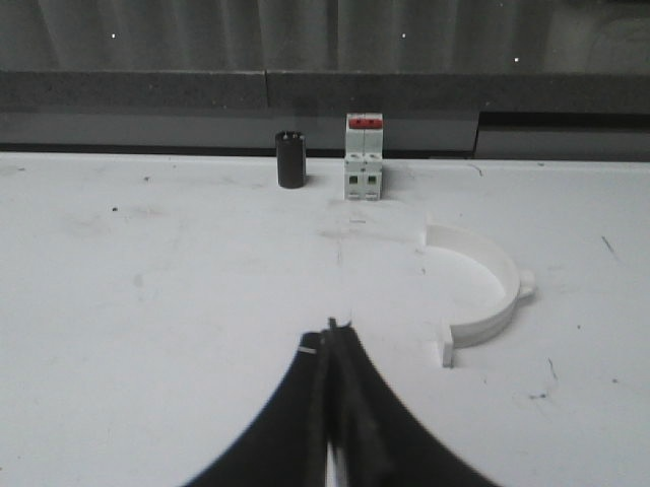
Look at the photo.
I need the depth offset of point <641, 425> relative to point <394, 454>, please. (Unit: cm) Leave out the unit. -> 21.2
Nearer to camera: point <215, 339>, or point <586, 176>? -> point <215, 339>
Of point <475, 80> and point <459, 395>, which one is farther from the camera? -> point <475, 80>
From the camera, how far is point <437, 368> (cm)? Leave out the unit. -> 31.6
How far from point <437, 368> is point <215, 339> (cm)? Leave out the unit. -> 14.7
